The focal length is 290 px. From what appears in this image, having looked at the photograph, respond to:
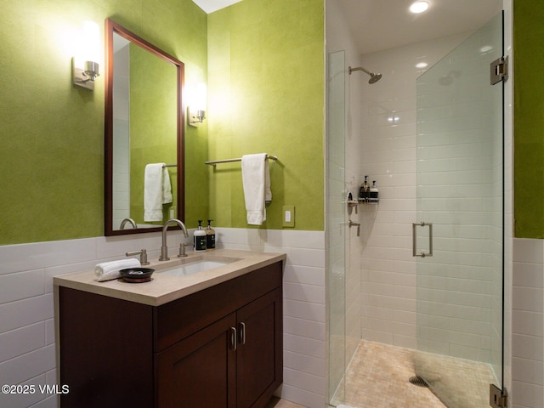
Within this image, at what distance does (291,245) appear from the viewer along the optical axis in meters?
1.90

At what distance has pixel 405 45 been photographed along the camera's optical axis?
259cm

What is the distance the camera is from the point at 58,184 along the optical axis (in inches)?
51.0

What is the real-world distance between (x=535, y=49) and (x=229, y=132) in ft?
5.84

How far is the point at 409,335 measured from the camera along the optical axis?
2586mm

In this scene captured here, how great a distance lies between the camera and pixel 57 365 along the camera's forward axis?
1279mm

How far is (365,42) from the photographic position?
256 cm

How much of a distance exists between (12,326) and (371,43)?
3100 millimetres

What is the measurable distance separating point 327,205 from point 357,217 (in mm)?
979

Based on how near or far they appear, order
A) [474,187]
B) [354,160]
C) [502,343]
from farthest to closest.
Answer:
[354,160] > [474,187] > [502,343]

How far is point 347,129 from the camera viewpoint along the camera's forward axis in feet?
7.43

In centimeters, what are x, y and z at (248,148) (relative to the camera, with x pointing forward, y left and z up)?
(205, 17, 40)

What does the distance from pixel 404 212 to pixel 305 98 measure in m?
1.47

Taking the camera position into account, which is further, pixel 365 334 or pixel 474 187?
pixel 365 334

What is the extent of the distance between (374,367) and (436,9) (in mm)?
2789

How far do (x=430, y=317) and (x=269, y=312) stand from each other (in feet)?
4.11

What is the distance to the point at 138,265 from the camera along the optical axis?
52.4 inches

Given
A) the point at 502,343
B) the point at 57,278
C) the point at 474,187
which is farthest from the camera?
the point at 474,187

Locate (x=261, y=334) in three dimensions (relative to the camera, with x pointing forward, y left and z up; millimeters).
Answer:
(1658, 62, -759)

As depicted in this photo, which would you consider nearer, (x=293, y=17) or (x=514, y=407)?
(x=514, y=407)

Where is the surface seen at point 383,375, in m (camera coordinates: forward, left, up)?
(2.17, -0.85, -1.31)

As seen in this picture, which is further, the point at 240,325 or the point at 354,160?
the point at 354,160

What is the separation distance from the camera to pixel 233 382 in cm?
142
